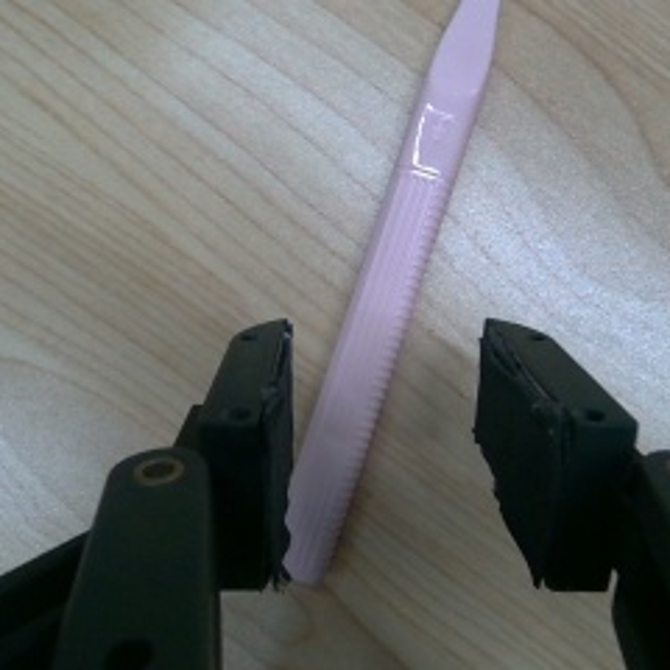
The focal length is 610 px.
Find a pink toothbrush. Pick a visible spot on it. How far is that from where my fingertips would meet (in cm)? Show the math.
Where the fingertips would meet: pixel (382, 369), depth: about 11.2 cm
Pink toothbrush: pixel (333, 453), depth: about 12.8 cm
Forward = object depth - fingertip depth = 12.8 - 11.2 = 1.6 cm
Right of the fingertips: about -0.9 cm
Down from the fingertips: about 1.9 cm
Distance = sqrt(forward^2 + right^2 + down^2) = sqrt(1.6^2 + (-0.9)^2 + 1.9^2) = 2.6 cm
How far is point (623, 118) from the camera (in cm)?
12.6
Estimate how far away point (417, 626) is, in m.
0.13
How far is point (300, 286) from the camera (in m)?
0.13
